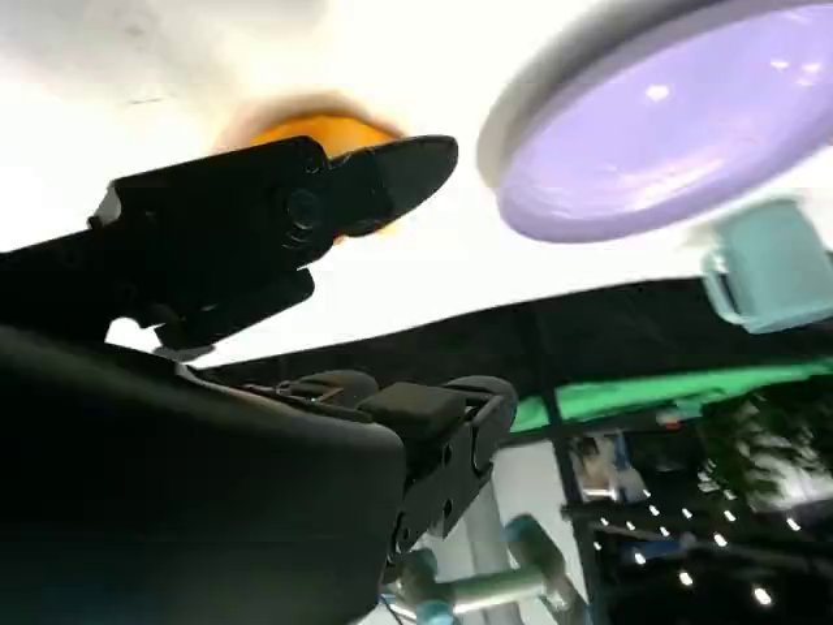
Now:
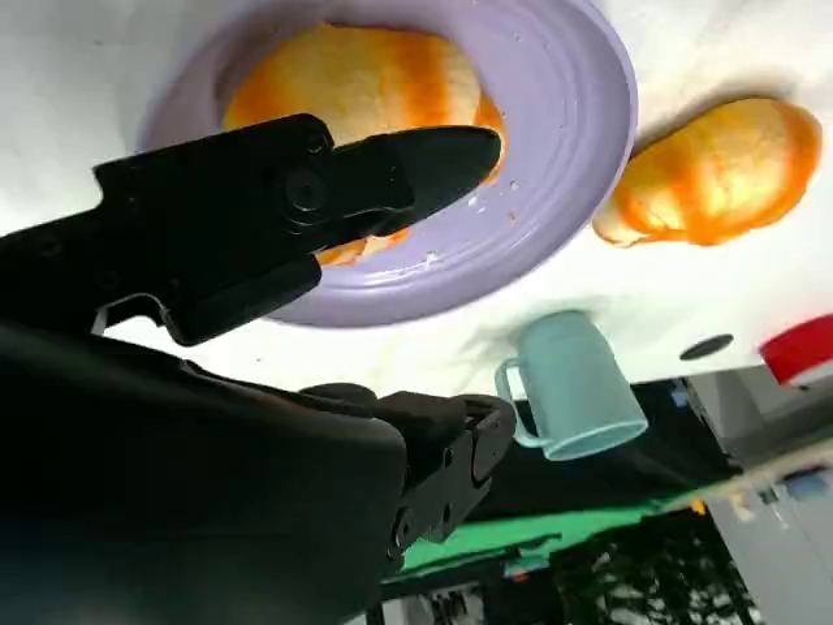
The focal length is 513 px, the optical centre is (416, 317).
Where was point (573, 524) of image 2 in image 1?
[734, 379]
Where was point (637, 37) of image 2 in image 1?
out of view
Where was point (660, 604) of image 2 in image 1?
[809, 453]
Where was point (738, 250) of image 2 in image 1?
out of view
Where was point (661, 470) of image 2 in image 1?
out of view
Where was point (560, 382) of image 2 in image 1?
[767, 268]
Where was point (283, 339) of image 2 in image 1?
[528, 247]
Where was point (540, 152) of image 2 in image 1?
[796, 93]
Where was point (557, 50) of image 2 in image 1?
out of view
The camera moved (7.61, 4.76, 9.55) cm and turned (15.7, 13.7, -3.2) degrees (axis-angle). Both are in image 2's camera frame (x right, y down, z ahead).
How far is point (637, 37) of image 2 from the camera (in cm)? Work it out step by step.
Same point in image 1: out of view, so can't triangulate
Depth by eye ≈ 19.6 cm
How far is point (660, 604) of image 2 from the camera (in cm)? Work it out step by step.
Same point in image 1: (809, 453)
Lens distortion: small
With the camera's turn undone = (809, 453) rotated by (-15.7, -13.7, 3.2) degrees = (662, 606)
Disparity in x = 662 - 660 = 2 px, too small to triangulate
Depth by eye ≈ 356.1 cm
